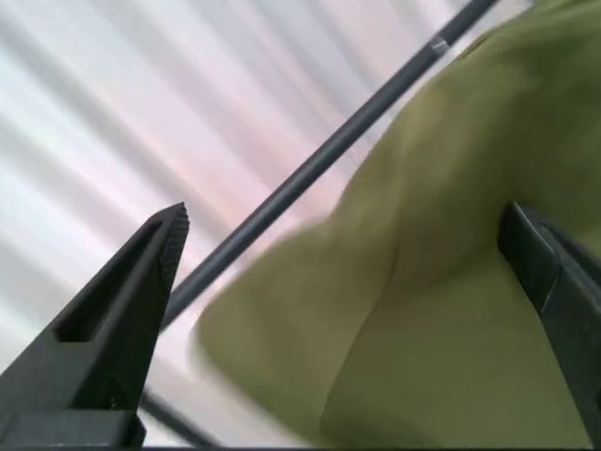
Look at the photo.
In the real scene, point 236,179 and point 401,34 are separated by 0.513 meters, point to point.
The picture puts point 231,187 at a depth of 0.848 meters.
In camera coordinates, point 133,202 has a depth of 0.789 meters.
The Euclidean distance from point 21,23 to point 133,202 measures 0.333 meters.
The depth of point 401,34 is 0.930 meters.
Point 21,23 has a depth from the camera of 0.649 meters.
